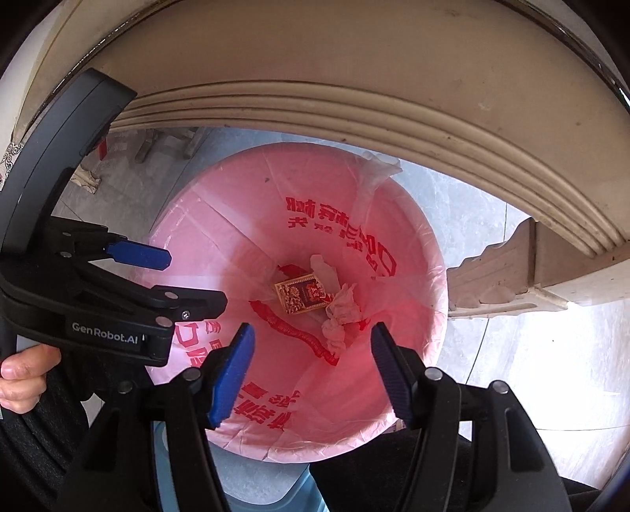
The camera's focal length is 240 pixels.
### I'd like the distance from the camera to the point at column 455, row 154. (in cm) No need to be exact. Answer in JSON.
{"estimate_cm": 7}

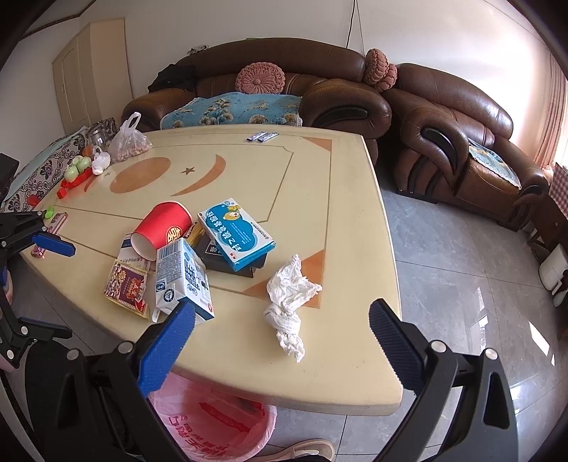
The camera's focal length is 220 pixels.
### I'd like the distance from the camera to the point at column 130, row 119. (in cm) No need to be exact. Answer in JSON.
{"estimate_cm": 51}

